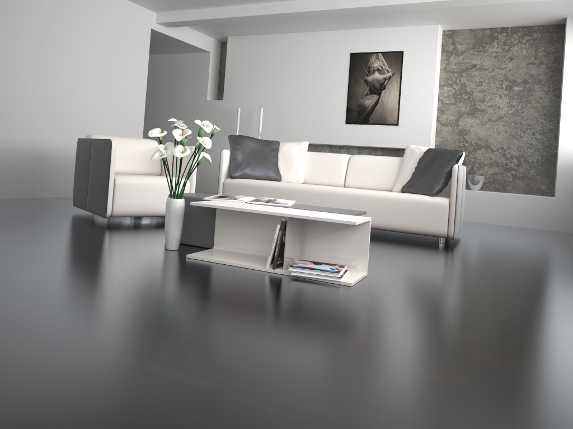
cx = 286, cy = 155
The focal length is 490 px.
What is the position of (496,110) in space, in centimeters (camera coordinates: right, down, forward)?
(268, -58, 630)

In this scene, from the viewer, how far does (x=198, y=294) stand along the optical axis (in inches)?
81.3

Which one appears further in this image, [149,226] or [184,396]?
[149,226]

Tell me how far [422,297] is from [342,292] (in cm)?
37

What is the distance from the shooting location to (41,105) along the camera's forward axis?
17.4 ft

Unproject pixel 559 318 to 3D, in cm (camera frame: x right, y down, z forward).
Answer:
(116, 69, 210)

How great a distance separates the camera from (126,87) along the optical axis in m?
6.38

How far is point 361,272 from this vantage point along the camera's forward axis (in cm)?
264

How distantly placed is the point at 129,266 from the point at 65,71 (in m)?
3.80

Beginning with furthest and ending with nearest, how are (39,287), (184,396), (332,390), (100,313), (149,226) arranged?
(149,226) > (39,287) > (100,313) > (332,390) > (184,396)

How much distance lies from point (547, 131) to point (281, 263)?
15.7ft

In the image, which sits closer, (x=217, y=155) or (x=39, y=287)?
(x=39, y=287)

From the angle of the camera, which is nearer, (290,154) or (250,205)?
(250,205)

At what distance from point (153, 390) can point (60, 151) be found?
490 centimetres

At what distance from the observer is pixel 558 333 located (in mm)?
1891

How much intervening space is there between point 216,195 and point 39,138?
9.95ft

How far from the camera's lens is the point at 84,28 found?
5.74 m

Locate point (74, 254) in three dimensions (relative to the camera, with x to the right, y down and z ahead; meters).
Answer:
(-1.15, 0.54, 2.66)

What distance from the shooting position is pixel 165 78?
8357 mm

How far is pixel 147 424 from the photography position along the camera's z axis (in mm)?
1053

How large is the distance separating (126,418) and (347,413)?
503mm

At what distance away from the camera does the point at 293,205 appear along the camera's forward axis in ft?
10.0

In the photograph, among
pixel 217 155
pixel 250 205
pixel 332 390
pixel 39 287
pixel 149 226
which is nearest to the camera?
pixel 332 390
